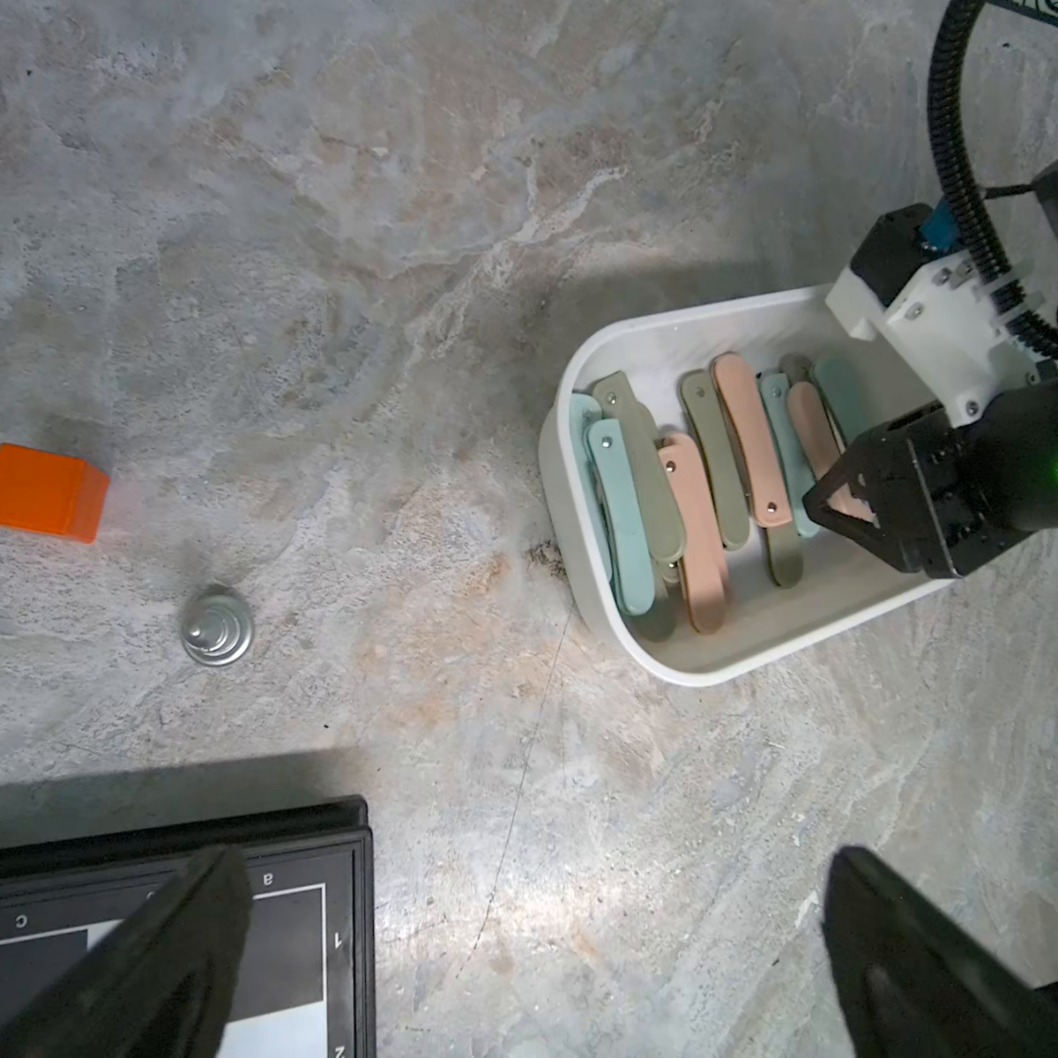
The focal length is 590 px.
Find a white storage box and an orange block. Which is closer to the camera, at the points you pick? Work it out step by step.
White storage box: pixel (783, 332), depth ≈ 34.4 cm
Orange block: pixel (42, 490), depth ≈ 22.7 cm
Compare the depths: 22.7 < 34.4
Closer to the camera: orange block
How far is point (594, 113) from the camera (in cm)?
35.9
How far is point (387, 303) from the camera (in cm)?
30.7
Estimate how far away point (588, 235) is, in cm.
34.8
